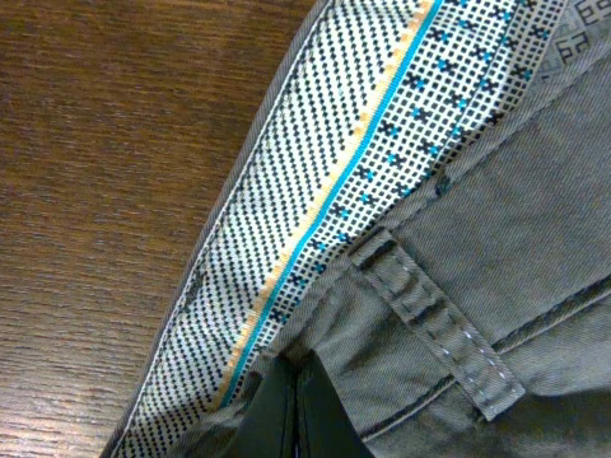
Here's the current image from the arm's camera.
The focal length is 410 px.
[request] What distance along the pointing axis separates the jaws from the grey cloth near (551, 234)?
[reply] 1.4cm
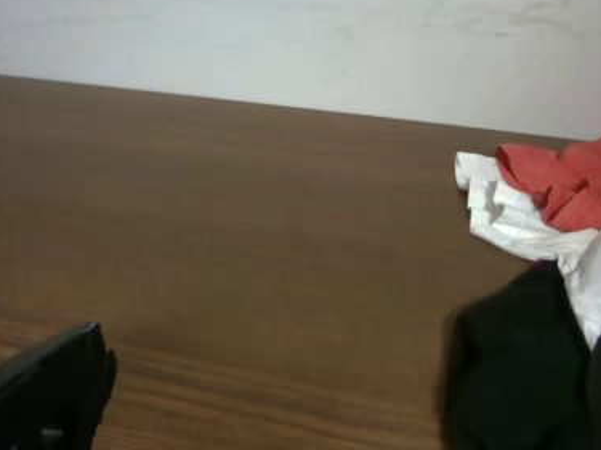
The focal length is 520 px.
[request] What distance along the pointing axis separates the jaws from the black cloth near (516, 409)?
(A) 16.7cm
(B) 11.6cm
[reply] (B)
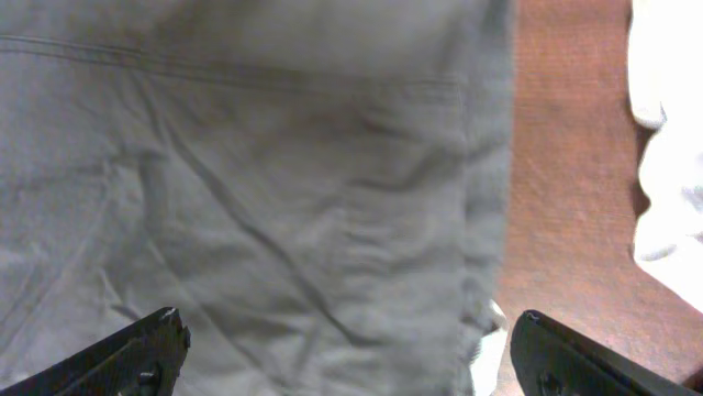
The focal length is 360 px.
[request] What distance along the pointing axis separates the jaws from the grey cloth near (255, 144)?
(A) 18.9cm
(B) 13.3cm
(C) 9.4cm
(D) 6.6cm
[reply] (B)
